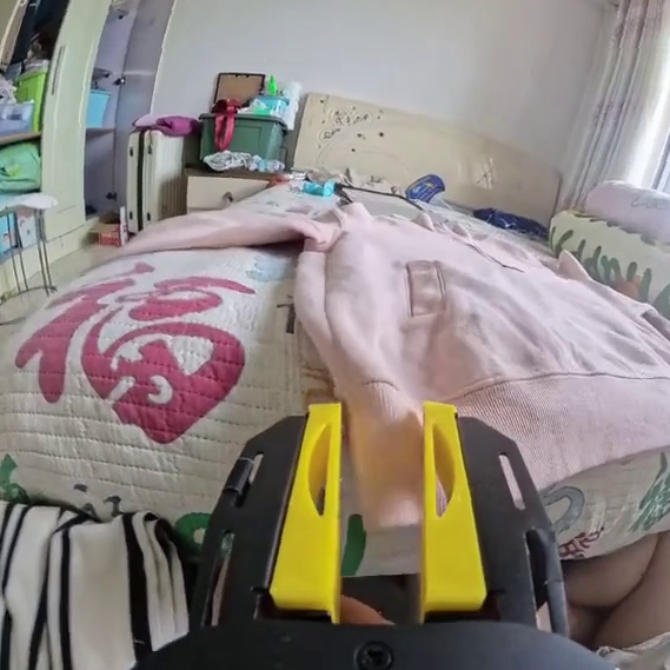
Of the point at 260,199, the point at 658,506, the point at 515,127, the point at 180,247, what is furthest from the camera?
the point at 515,127

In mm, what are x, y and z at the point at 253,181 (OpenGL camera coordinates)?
(-649, 1202, -2474)

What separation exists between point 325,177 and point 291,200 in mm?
1217

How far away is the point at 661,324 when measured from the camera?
2.663 feet

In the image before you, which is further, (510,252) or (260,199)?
(260,199)

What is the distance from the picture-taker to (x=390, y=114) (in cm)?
288.6

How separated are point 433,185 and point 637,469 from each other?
325.8cm

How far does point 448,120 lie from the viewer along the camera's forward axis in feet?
9.488

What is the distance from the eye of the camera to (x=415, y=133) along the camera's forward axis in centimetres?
295.0

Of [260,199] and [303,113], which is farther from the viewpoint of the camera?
[303,113]

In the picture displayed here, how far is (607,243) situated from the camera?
151.3 cm

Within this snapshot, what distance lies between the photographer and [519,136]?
9.521ft

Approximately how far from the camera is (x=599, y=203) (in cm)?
179.9

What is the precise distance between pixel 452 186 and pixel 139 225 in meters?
3.010

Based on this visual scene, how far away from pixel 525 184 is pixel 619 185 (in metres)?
1.539

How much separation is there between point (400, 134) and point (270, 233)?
10.027 feet

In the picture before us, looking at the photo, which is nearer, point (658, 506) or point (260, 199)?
point (658, 506)

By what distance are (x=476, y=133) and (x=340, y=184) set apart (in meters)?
1.672

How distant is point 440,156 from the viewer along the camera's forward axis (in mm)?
3023

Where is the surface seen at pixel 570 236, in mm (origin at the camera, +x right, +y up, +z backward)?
(1516, 734, -1822)

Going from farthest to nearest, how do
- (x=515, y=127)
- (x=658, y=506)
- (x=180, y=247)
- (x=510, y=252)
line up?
(x=515, y=127)
(x=510, y=252)
(x=180, y=247)
(x=658, y=506)

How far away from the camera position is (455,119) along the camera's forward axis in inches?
113.45

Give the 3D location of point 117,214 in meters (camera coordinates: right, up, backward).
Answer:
(-2.199, 1.281, -2.925)
